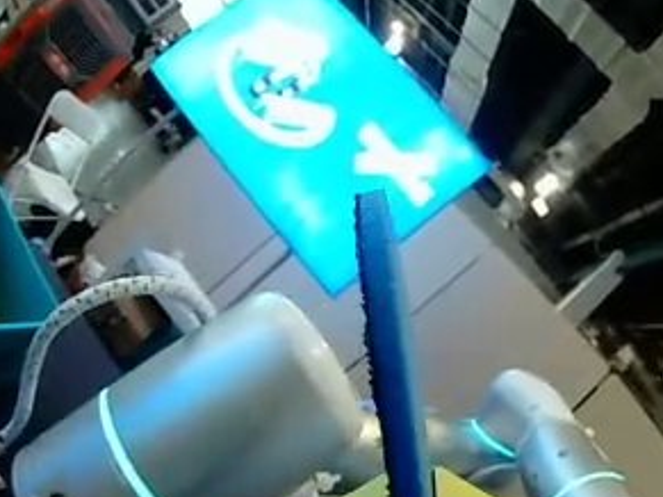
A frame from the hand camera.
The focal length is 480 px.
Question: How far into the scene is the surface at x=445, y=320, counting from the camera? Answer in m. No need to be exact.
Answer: 2.1

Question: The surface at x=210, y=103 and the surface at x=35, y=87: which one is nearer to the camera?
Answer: surface at x=210, y=103

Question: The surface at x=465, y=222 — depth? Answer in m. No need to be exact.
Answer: 2.2

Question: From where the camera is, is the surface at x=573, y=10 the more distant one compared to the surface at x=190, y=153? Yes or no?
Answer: yes

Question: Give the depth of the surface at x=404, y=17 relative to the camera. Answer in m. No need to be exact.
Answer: 7.1

